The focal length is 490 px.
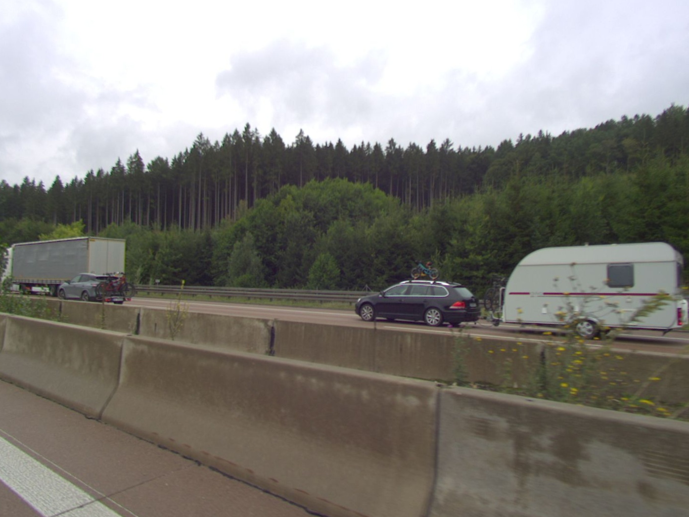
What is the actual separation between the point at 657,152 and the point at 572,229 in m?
7.96

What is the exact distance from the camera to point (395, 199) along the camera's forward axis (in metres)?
65.4

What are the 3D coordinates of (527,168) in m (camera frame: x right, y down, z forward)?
(14.19, -6.78, 39.70)

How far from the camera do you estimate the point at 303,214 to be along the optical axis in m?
61.4

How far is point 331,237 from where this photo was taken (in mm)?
51310

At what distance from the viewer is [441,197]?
4277 cm

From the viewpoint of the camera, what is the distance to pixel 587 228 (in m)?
40.7

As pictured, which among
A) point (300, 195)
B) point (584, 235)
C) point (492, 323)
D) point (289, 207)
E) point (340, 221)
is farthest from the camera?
point (300, 195)

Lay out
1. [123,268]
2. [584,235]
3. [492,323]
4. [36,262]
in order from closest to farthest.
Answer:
[492,323]
[123,268]
[36,262]
[584,235]

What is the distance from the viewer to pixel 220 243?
6480 centimetres

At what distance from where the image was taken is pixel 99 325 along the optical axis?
9.66m

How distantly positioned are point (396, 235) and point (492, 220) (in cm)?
812

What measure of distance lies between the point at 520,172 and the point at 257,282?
2957cm

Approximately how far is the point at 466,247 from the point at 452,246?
4.86m

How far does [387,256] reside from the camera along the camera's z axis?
138 ft

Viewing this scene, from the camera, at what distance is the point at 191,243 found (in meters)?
67.4

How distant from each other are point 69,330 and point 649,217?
110 feet

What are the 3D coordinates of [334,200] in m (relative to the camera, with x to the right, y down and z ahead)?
(-1.34, -7.19, 63.43)

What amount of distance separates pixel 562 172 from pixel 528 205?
10.4 m

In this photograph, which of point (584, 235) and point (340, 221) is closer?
point (584, 235)

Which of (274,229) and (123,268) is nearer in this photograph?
(123,268)

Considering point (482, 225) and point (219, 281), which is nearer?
point (482, 225)

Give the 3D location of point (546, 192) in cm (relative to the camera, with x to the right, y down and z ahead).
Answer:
(1481, -471, 3749)
